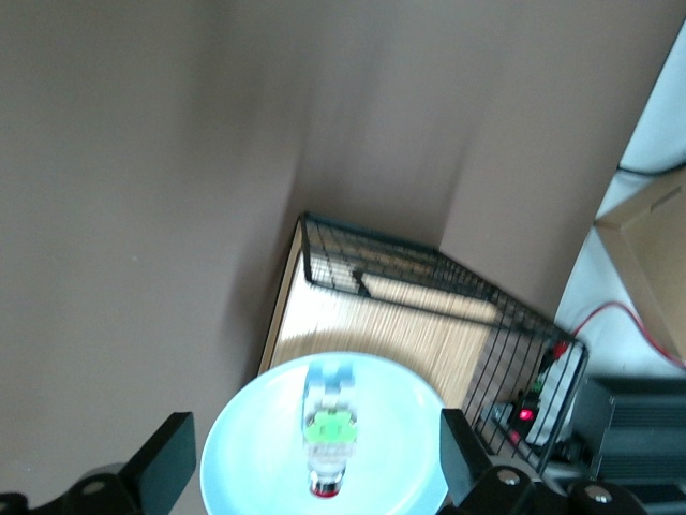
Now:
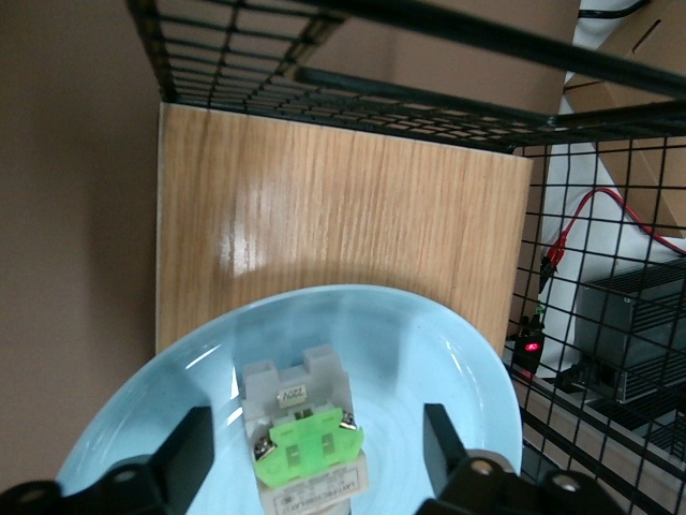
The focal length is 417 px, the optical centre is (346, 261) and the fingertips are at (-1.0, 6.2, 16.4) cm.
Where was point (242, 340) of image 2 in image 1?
[312, 369]
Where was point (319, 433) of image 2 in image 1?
[337, 424]
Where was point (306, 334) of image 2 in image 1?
[343, 373]
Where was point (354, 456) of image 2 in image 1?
[353, 439]
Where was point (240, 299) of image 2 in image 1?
[315, 351]
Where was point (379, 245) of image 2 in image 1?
[393, 336]
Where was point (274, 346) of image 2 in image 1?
[327, 375]
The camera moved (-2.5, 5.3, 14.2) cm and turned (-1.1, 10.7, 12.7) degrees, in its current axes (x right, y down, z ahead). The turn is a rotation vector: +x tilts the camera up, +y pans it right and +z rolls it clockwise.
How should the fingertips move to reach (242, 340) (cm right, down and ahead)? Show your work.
Match in image 1: (312, 369)
Lens distortion: small
Without the rotation = (312, 369) rotated by (1.1, -10.7, -12.7) degrees = (257, 377)
Shift in y = 377 − 340 = 37 px
Pixels from centre = 377 − 261 = 116 px
Depth = (focal length × move down − pixels from centre × move ahead) / shift = (417 × 5.3 − 116 × 14.2) / 37 = (2210.1 − 1647.2) / 37 = 562.9 / 37 = 15.2 cm
Right of the camera = (x − centre x) × depth / focal length = (242 − 346) × 15.2 / 417 = -3.8 cm
Down from the camera = (y − centre y) × depth / focal length = (340 − 261) × 15.2 / 417 = 2.9 cm
From the fingertips = (right, down, depth) − fingertips = (-3.8, 2.9, 15.2) − (-1.0, 6.2, 16.4) = (-2.8, -3.3, -1.2) cm
Between the fingers? no
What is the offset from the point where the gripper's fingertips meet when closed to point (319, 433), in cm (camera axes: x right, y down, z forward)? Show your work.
Match in image 1: (337, 424)
Lens distortion: small
Without the rotation = (337, 424) rotated by (1.1, -10.7, -12.7) degrees = (295, 424)
Shift in x = 295 − 319 = -24 px
Pixels from centre = 295 − 346 = -51 px
Depth = (focal length × move right − pixels from centre × move ahead) / shift = (417 × (-2.5) − (-51) × 14.2) / (-24) = (-1042.5 − (-724.2)) / (-24) = -318.3 / (-24) = 13.3 cm
Right of the camera = (x − centre x) × depth / focal length = (319 − 346) × 13.3 / 417 = -0.9 cm
Down from the camera = (y − centre y) × depth / focal length = (433 − 261) × 13.3 / 417 = 5.5 cm
From the fingertips = (right, down, depth) − fingertips = (-0.9, 5.5, 13.3) − (-1.0, 6.2, 16.4) = (0.1, -0.7, -3.1) cm
Between the fingers? maybe
